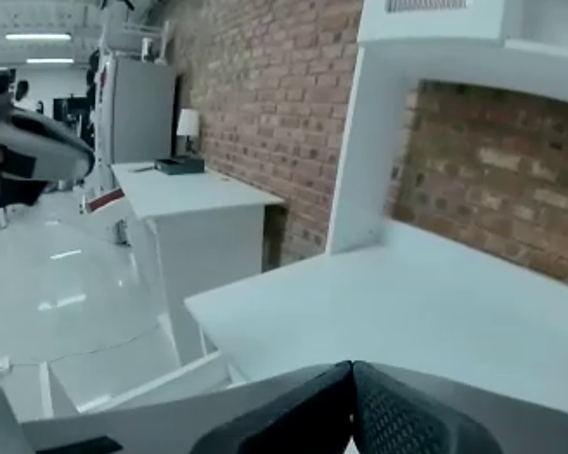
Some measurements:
The depth of point 513,179 is 516 mm.
Weighing point 180,33 against point 513,136 for camera distance, the nearer is point 513,136.
The distance between the lens and point 219,151 is 1735 mm.
From the viewpoint of this photo, point 499,194 is 550 mm away.
Point 154,120 sits 2132 mm from the camera.
